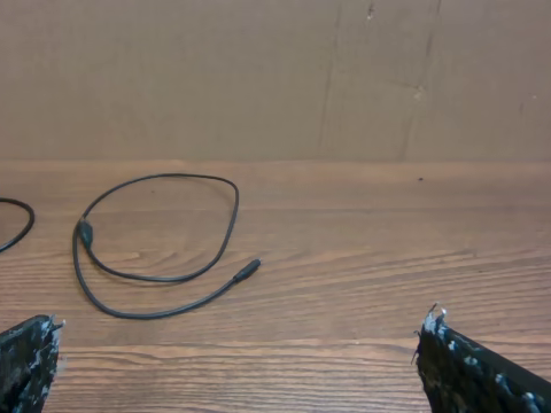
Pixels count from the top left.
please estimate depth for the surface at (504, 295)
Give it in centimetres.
37.5

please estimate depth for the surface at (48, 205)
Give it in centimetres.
45.6

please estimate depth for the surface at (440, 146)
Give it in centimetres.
65.8

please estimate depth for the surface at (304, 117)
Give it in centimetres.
60.5

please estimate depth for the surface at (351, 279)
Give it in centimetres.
37.9

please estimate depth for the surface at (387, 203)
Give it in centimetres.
52.3

